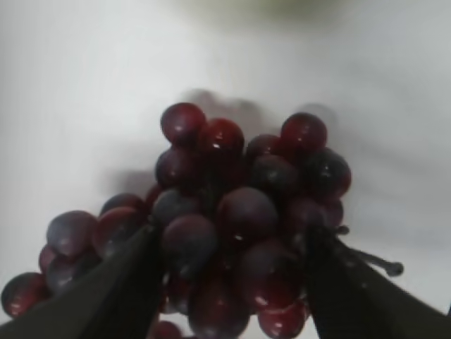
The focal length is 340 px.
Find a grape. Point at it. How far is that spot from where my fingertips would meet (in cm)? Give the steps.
Where the fingertips would meet: at (233, 253), depth ≈ 12.0 cm
Grape: at (232, 198), depth ≈ 11.4 cm
Ahead = object depth - fingertip depth = 11.4 - 12.0 = -0.6 cm
Right of the fingertips ≈ 0.0 cm
Down from the fingertips ≈ -1.9 cm
Straight-line distance = √(ahead² + right² + down²) = √((-0.6)² + 0.0² + (-1.9)²) = 2.0 cm
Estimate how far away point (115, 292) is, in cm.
7.7
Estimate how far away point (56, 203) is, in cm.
17.5
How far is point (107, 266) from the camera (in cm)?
8.8
